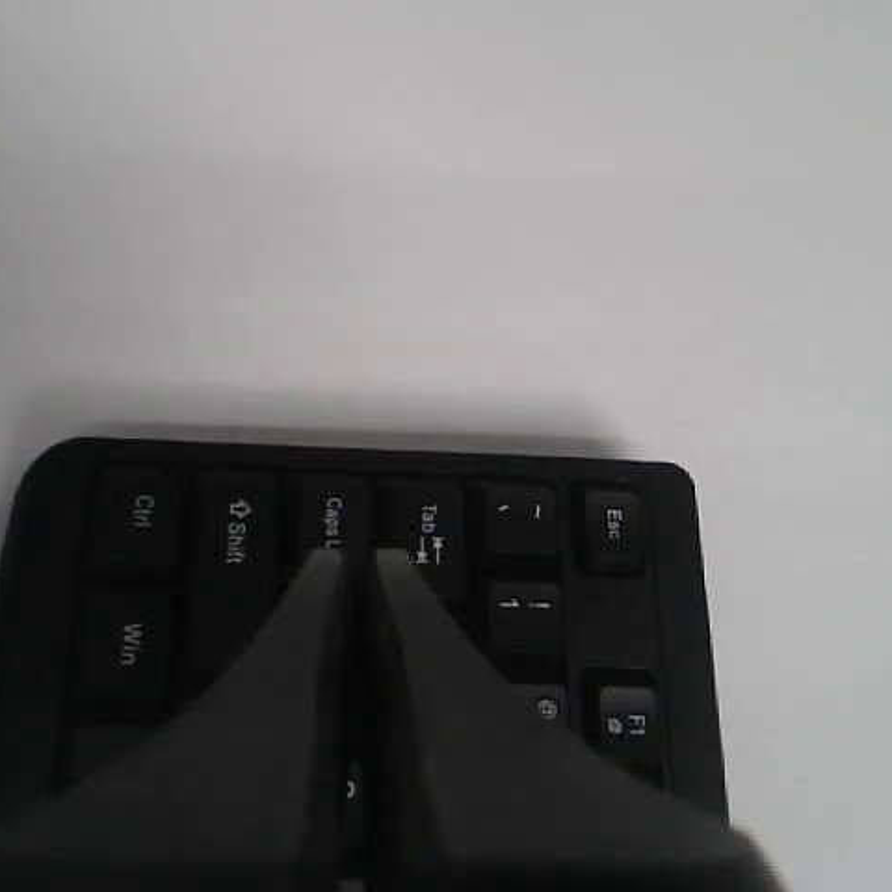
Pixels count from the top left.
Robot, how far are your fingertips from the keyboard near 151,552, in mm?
Roughly 70 millimetres.

